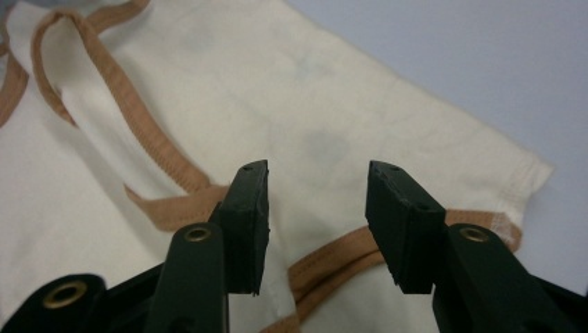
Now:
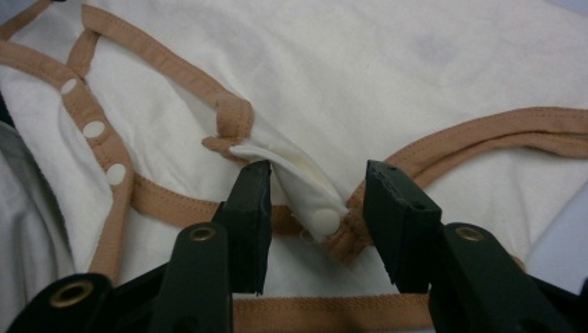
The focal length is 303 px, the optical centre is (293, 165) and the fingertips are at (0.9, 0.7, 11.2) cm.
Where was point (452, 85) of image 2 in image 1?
[341, 187]
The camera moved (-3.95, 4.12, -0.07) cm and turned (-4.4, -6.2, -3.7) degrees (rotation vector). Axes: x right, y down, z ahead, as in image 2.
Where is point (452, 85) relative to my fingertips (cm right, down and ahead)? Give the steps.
Match in image 1: (341, 187)
Lens distortion: small
With the camera's turn undone = (341, 187) rotated by (4.4, 6.2, 3.7) degrees = (374, 168)
Disparity in y = 168 − 85 = 83 px
Pixels from centre = 168 − 165 = 3 px
Depth = (focal length × move down − pixels from centre × move ahead) ÷ disparity = (303 × 4.12 − 3 × (-0.07)) ÷ 83 = (1248.36 − (-0.21)) ÷ 83 = 1248.57 ÷ 83 = 15.0 cm
Right of the camera = (x − centre x) × depth ÷ focal length = (452 − 293) × 15.0 ÷ 303 = 7.9 cm
Down from the camera = (y − centre y) × depth ÷ focal length = (85 − 165) × 15.0 ÷ 303 = -4.0 cm
From the fingertips = (right, down, depth) − fingertips = (7.9, -4.0, 15.0) − (0.9, 0.7, 11.2) = (7.0, -4.7, 3.8) cm
Between the fingers? no
